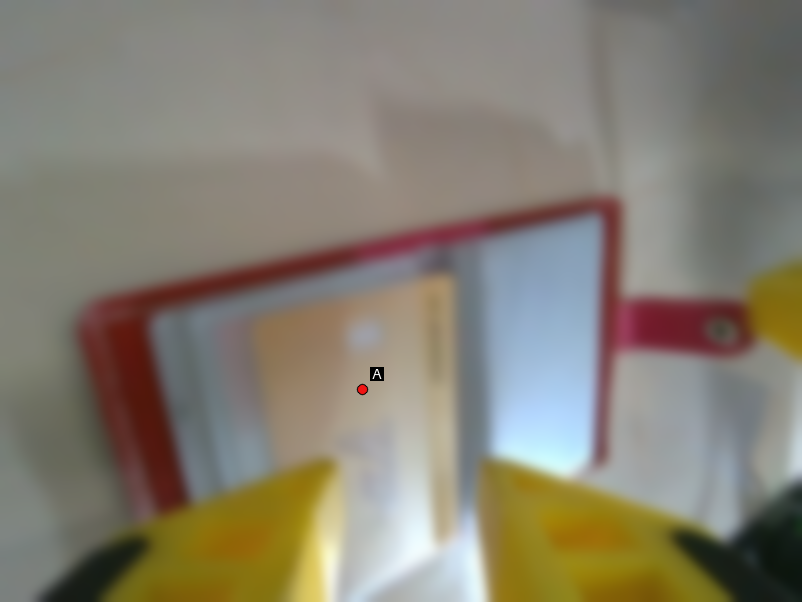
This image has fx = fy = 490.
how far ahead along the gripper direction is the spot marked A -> 1.3 in
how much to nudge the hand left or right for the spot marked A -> 0.5 in left
